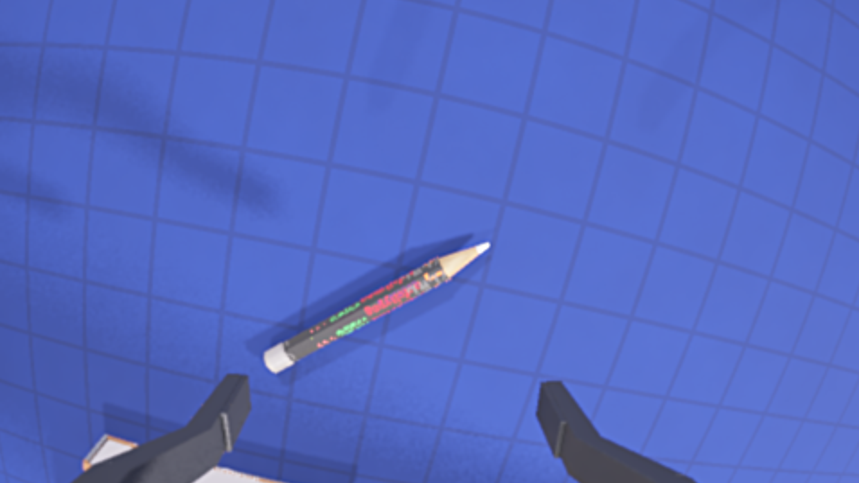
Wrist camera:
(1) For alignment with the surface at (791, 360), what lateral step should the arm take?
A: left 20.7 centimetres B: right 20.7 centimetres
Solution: B
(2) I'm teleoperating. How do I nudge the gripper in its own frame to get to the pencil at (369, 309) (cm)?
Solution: Left 1.0 centimetres / up 0.3 centimetres / forward 6.7 centimetres.
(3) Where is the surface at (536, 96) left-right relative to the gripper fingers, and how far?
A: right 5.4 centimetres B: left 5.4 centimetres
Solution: A
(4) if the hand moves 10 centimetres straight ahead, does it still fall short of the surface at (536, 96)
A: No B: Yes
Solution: A
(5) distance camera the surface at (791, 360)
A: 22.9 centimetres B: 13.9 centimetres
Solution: A
